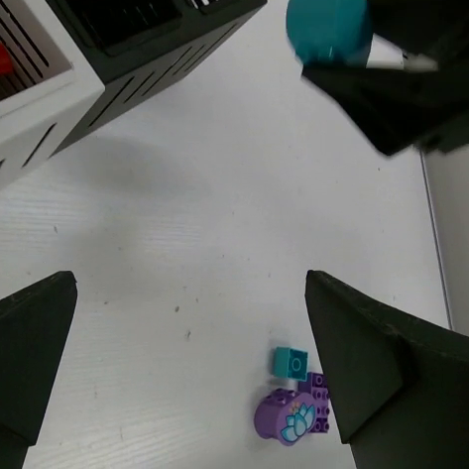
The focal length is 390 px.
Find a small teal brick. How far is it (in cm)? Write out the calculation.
Location: (290, 361)
Edge pixels: (288, 379), (290, 347)
Span in the image = √((290 - 288)² + (379 - 347)²) = 32 px
True span ≈ 3.3 cm
Distance = focal length · true span / span in the image = 390 · 3.3 / 32 = 40.2 cm
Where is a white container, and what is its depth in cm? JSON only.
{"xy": [72, 92], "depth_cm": 20.5}
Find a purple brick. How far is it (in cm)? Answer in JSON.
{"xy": [318, 391], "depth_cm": 42.6}
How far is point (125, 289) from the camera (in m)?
0.339
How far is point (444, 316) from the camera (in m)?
0.679
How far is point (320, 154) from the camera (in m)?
0.548
